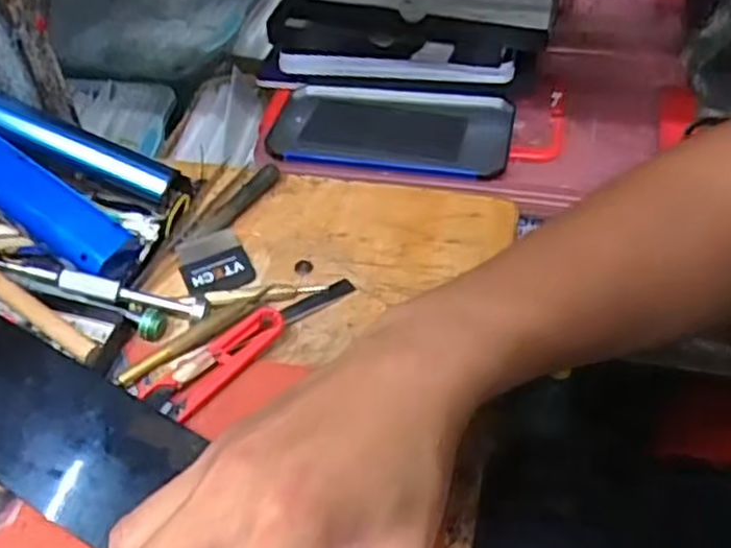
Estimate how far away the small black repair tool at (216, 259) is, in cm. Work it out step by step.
Opposite edges: (180, 274), (249, 256)
True size across the line of sight: about 4.2 cm
Size in pixels = sqrt((249 - 180)^2 + (274 - 256)^2) = 71 px
Focal length: about 750 px
Depth = focal length * true size / size in pixels = 750 * 4.2 / 71 = 44.4 cm
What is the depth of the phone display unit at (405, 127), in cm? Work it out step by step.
Opposite edges: (269, 127), (510, 145)
True size across the line of sight: about 18.1 cm
Size in pixels = sqrt((510 - 269)^2 + (145 - 127)^2) = 242 px
Depth = focal length * true size / size in pixels = 750 * 18.1 / 242 = 56.1 cm
